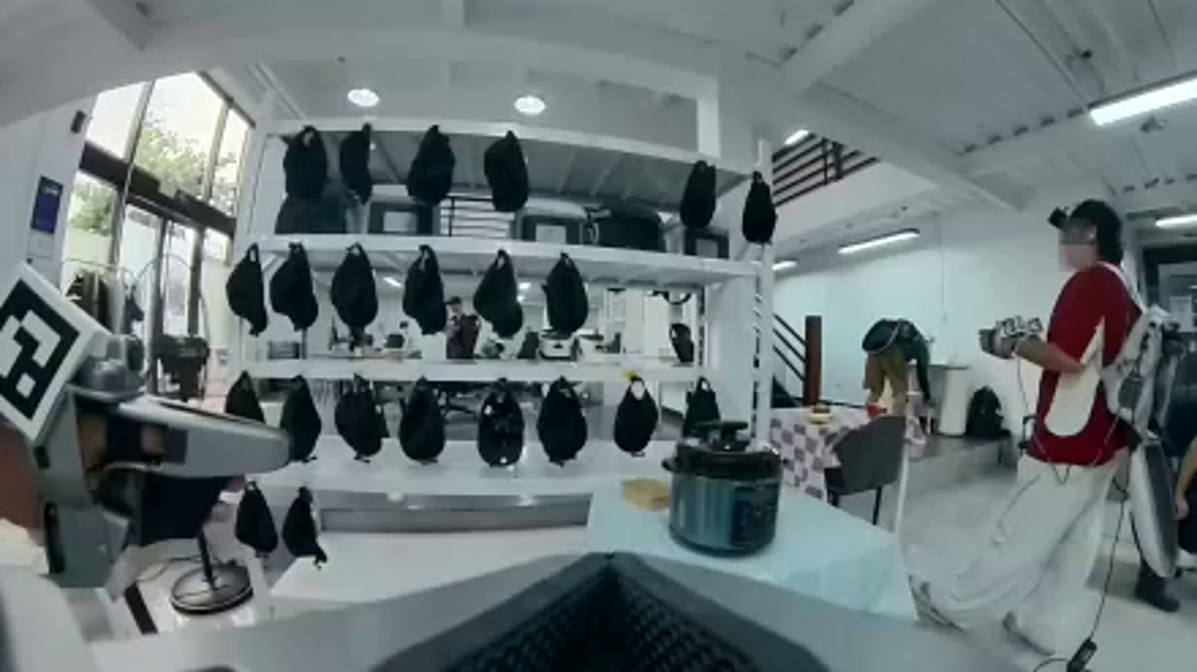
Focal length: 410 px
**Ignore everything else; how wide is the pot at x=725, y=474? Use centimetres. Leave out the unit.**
23.0

